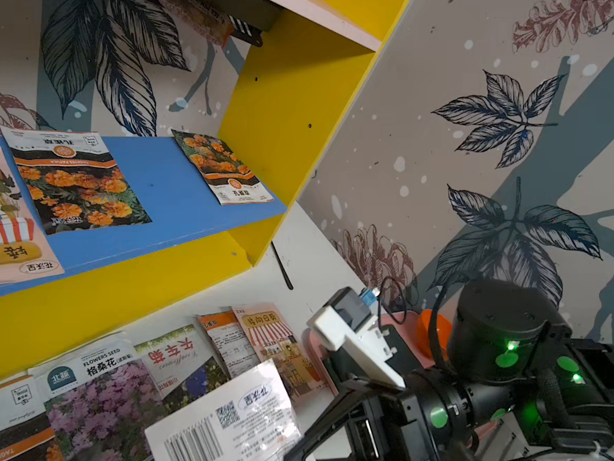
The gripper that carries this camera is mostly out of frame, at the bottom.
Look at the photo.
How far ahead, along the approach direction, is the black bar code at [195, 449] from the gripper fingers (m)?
Roughly 0.116 meters ahead of the tips.
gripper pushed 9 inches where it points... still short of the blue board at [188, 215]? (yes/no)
Yes
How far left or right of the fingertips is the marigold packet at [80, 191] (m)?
Estimate: 0.219 meters left.
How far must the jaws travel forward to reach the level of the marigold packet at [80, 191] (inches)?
Looks like 12.8 inches.
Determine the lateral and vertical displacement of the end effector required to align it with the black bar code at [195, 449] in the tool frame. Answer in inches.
Aligning the claw with the black bar code at [195, 449] in the gripper's frame takes 2.4 inches left and 6.0 inches down.
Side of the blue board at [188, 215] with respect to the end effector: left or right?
The answer is left.
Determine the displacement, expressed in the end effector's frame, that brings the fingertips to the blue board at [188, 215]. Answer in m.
The hand-frame displacement from the fingertips to the blue board at [188, 215] is 0.113 meters left, 0.071 meters down and 0.379 meters forward.
